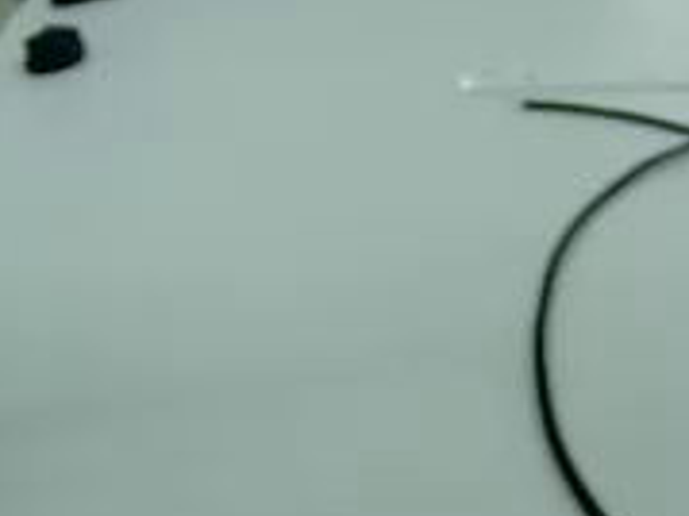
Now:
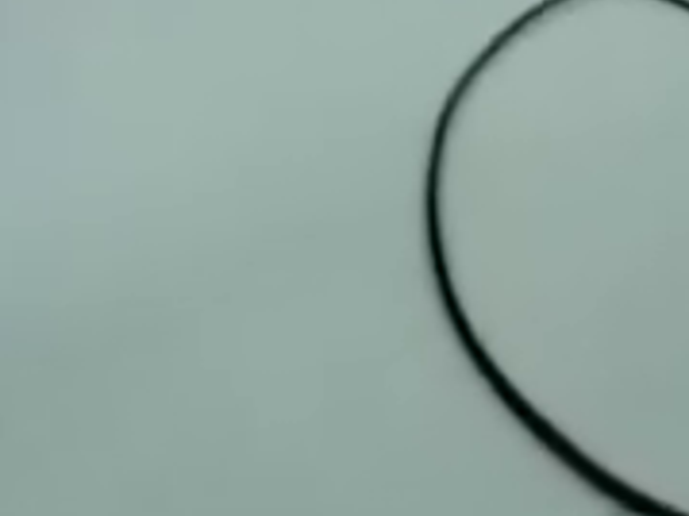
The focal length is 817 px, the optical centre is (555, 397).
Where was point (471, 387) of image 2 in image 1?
[554, 508]
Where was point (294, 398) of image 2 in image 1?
[382, 490]
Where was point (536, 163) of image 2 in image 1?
[637, 306]
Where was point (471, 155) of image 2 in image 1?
[578, 292]
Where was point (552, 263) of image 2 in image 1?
[642, 403]
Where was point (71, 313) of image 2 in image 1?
[170, 367]
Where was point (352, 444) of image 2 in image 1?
out of view
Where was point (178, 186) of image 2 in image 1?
[291, 268]
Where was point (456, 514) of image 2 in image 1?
out of view
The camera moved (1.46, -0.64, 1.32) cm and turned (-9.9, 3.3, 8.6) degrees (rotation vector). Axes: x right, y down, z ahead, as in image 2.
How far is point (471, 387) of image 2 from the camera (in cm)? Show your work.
In image 1: (554, 508)
Lens distortion: small
Without the rotation = (554, 508) rotated by (9.9, -3.3, -8.6) degrees = (513, 369)
Parallax in x = 513 - 471 = 42 px
Pixels from centre = 513 - 555 = -42 px
Depth = (focal length × move right - pixels from centre × move ahead) / parallax = (817 × 1.46 - (-42) × 1.32) / 42 = (1192.82 - (-55.44)) / 42 = 1248.26 / 42 = 29.7 cm
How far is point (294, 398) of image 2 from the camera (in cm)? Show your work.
In image 1: (382, 490)
Lens distortion: too large to triangulate
Depth ≈ 28.8 cm
